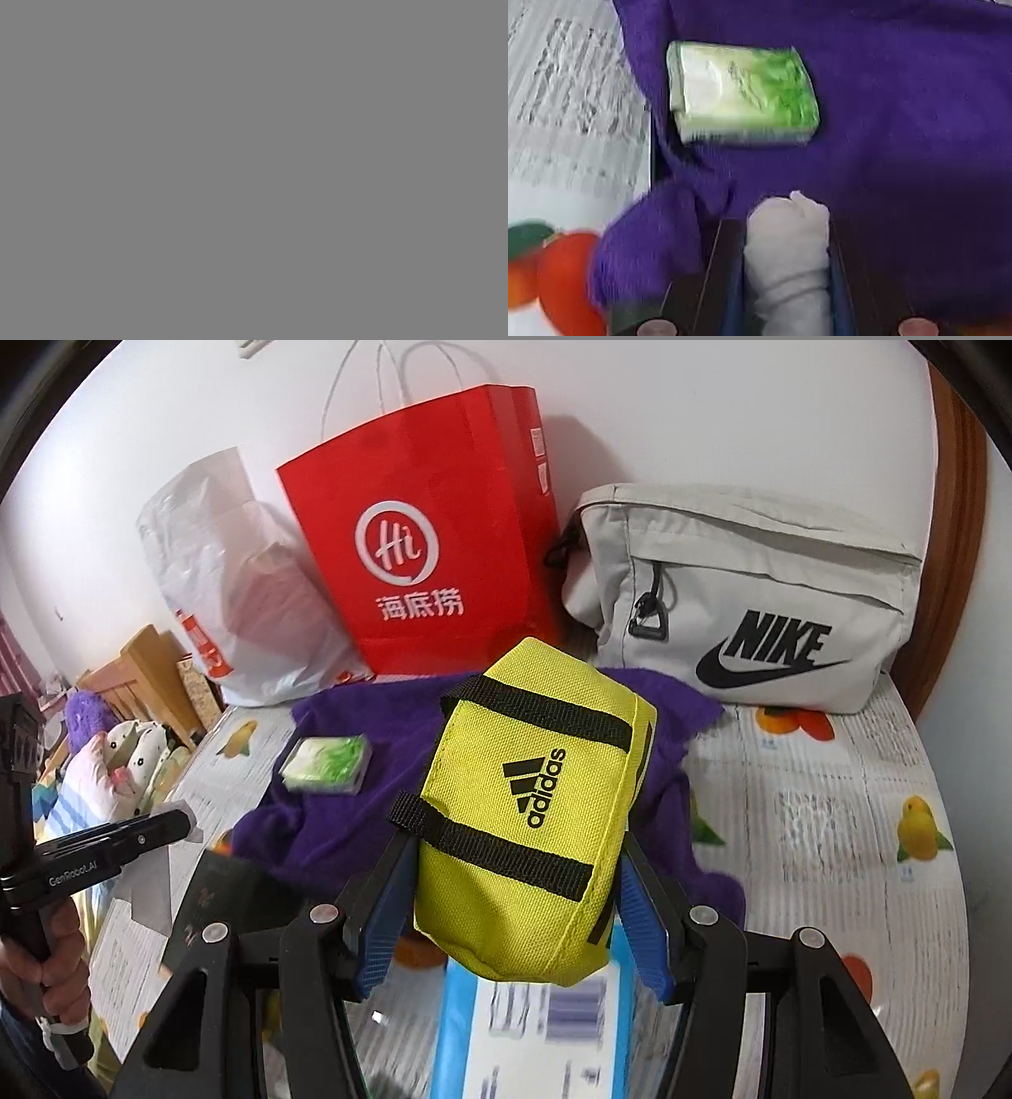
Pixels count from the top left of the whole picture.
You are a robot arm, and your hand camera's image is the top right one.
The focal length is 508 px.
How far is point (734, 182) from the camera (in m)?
0.25
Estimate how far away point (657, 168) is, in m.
0.22
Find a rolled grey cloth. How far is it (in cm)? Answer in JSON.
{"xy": [796, 326], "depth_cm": 9.7}
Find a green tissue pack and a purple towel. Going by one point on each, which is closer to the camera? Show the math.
Green tissue pack: pixel (743, 94), depth ≈ 25.4 cm
Purple towel: pixel (899, 112), depth ≈ 31.1 cm
Comparison: 25.4 < 31.1
Closer to the camera: green tissue pack
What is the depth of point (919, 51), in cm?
35.2
